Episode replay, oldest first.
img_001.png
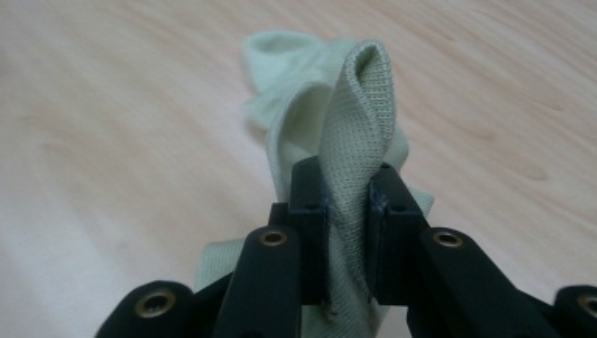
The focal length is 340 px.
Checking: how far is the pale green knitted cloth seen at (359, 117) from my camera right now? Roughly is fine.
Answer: 4 in
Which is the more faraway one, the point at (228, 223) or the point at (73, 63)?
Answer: the point at (73, 63)
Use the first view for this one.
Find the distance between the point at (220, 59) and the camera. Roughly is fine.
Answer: 10 in
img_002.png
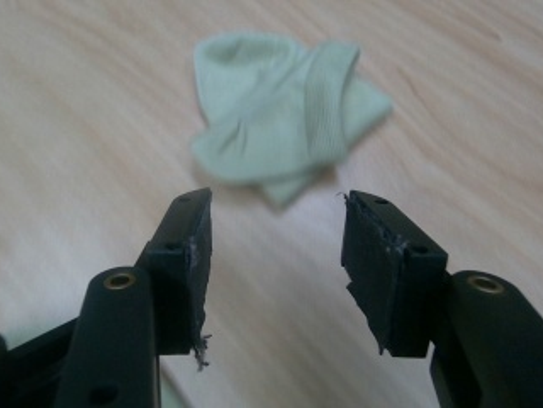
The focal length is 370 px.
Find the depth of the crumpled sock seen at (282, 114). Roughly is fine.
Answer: 7 in
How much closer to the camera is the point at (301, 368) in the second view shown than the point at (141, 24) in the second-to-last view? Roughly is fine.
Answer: 5 in
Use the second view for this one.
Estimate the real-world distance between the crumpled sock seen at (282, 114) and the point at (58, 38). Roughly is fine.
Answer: 6 in
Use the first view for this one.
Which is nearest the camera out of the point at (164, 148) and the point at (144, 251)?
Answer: the point at (144, 251)
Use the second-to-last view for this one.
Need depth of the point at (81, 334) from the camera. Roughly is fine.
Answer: 7 in
